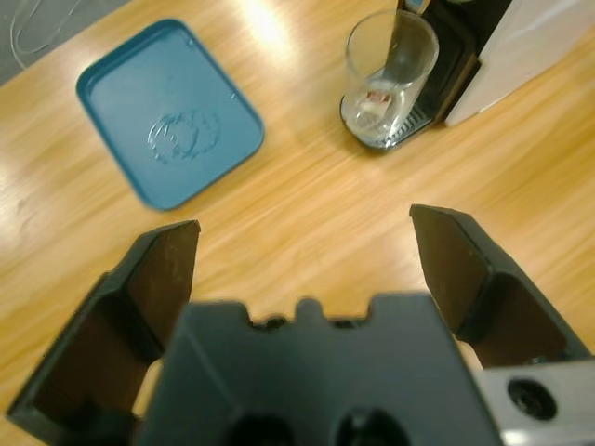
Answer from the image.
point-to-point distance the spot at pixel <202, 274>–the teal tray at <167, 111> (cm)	21
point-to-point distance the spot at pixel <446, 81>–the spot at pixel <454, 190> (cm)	11
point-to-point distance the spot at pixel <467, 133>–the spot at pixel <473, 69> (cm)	10
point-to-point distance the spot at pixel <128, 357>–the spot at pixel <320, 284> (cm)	23
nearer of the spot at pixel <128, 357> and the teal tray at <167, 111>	spot at pixel <128, 357>
